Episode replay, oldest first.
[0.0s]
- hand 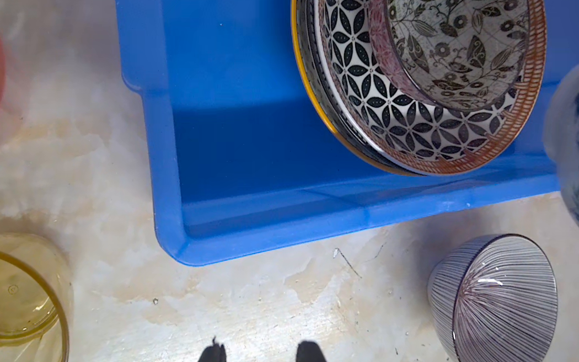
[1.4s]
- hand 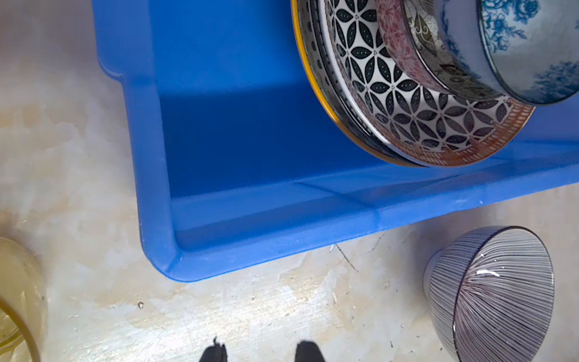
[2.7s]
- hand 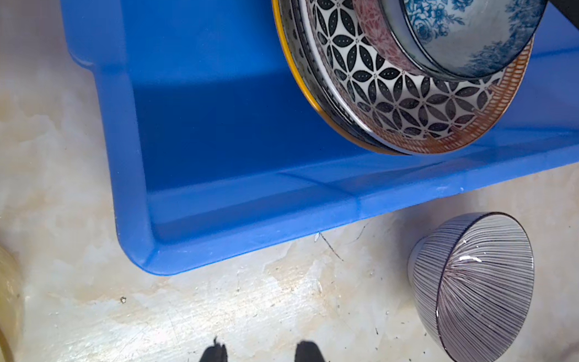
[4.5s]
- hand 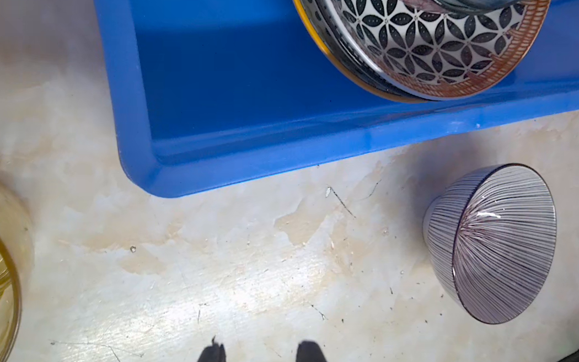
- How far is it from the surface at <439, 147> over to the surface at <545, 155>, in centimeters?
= 14.5
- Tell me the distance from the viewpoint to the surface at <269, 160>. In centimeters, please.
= 15.4
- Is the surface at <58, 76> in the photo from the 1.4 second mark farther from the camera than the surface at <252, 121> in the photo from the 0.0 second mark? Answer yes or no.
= No
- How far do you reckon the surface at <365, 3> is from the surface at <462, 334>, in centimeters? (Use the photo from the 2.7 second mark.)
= 27.0
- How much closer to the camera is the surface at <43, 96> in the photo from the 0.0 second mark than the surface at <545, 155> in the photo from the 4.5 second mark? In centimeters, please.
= 18.0
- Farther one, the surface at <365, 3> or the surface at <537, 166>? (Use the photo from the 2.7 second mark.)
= surface at <537, 166>
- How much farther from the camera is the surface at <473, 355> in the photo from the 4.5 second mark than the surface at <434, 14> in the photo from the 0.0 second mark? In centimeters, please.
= 10.1
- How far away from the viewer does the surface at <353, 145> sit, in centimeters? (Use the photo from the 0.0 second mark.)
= 26.4
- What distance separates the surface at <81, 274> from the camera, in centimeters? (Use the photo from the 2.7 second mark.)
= 21.4
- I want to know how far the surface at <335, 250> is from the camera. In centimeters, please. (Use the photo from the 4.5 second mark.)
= 29.5
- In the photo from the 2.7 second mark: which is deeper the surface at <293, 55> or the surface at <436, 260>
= surface at <436, 260>
